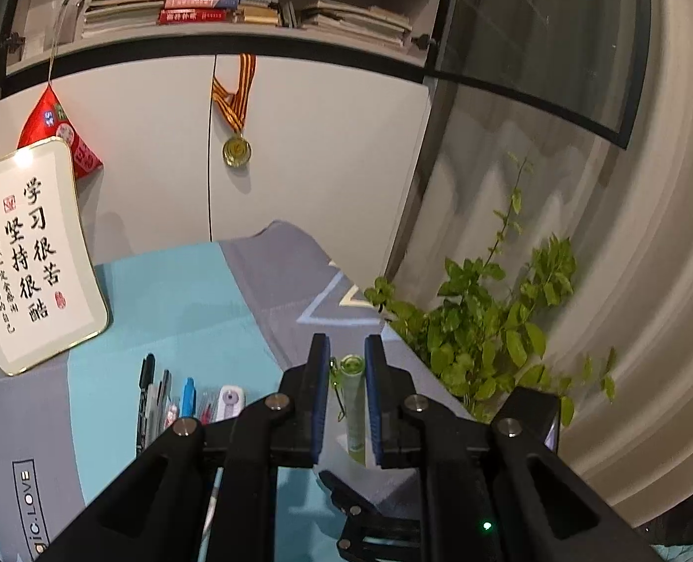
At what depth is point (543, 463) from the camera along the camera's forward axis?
49 mm

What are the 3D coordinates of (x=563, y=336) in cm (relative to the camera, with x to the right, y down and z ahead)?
(50.1, 13.6, 56.3)

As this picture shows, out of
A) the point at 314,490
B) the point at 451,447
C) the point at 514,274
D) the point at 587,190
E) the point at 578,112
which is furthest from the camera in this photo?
the point at 514,274

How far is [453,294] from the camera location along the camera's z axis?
572 mm

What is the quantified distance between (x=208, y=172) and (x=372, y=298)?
1.480 ft

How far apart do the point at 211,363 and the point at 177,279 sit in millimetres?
157

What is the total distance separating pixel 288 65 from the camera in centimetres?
47.8

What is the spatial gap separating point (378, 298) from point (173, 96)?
60.9 centimetres

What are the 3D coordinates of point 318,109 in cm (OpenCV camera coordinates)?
(-6.2, -36.3, 56.9)

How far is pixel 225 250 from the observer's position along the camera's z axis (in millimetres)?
456

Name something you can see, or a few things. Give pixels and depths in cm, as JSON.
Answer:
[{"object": "green pen", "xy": [353, 404], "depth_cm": 11.4}]

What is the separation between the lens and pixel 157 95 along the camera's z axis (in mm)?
396

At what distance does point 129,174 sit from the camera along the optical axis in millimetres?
457

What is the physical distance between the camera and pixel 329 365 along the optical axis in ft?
0.357

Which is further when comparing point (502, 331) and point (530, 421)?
point (502, 331)

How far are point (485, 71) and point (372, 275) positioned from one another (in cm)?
70.0

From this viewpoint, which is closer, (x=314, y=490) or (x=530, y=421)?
(x=530, y=421)

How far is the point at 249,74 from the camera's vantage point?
1.480 ft
